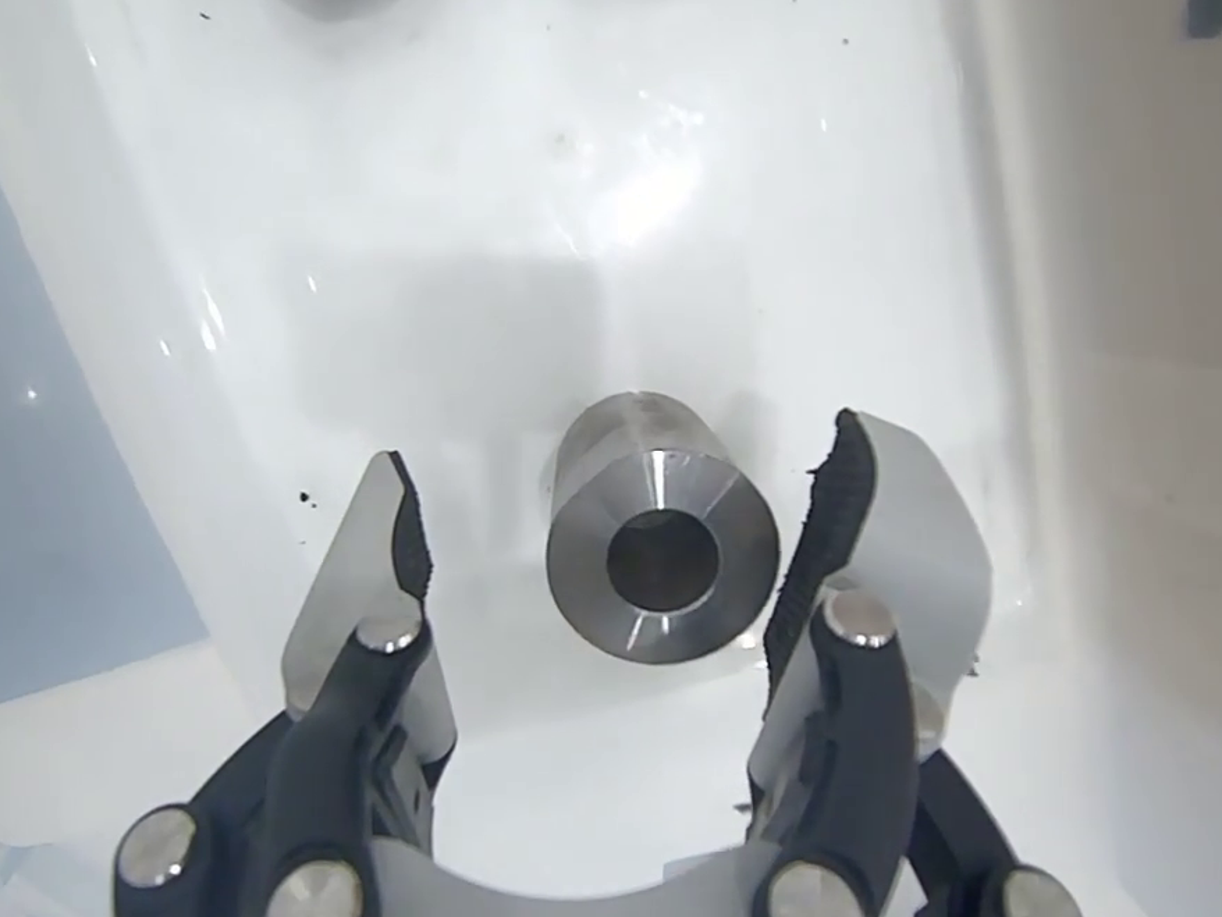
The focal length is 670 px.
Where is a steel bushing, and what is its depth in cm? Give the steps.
Location: (660, 565)
Endpoints: (550, 528), (775, 528)
Apparent size = 775 - 550 = 225 px
Real size ≈ 3.6 cm
Depth = focal length × real size / apparent size = 670 × 3.6 / 225 = 10.7 cm
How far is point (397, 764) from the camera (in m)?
0.077
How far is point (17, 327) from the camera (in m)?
0.143
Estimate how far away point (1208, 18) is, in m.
0.082
